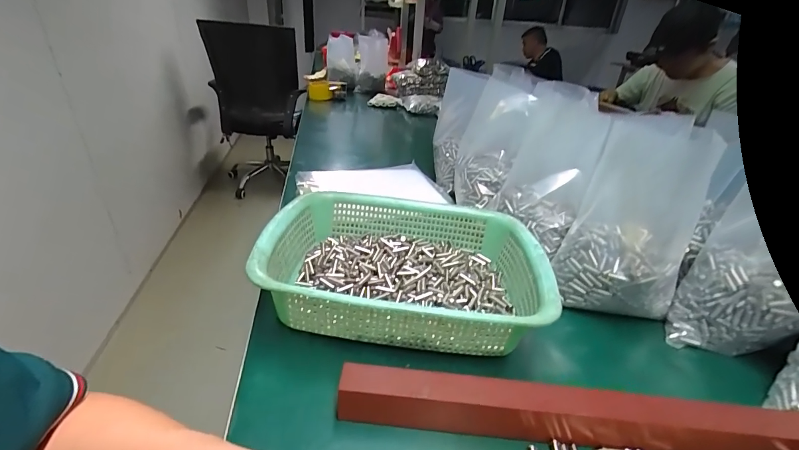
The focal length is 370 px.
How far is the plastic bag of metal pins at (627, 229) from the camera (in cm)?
43.0
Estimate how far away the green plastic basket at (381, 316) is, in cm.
42.3
